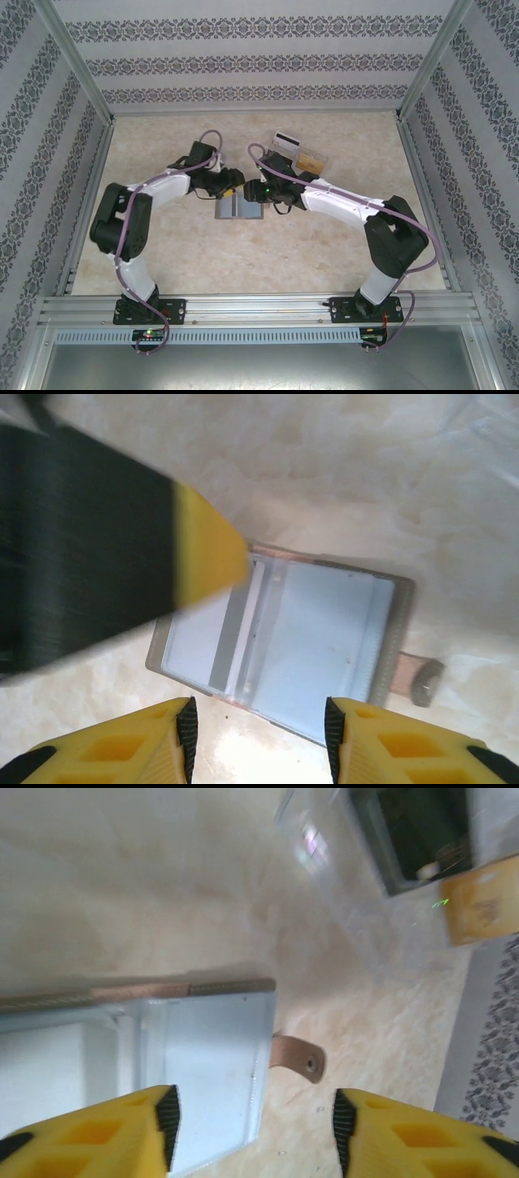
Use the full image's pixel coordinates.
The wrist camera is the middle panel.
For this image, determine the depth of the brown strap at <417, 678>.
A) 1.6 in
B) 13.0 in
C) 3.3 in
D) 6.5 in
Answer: D
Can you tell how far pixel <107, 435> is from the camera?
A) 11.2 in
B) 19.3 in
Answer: A
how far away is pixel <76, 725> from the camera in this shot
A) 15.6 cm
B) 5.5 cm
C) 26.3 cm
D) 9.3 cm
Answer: C
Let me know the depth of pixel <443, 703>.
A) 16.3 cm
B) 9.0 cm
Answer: A
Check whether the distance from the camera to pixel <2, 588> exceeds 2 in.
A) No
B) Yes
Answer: B
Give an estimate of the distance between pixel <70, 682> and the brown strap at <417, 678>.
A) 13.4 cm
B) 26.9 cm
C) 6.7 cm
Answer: B
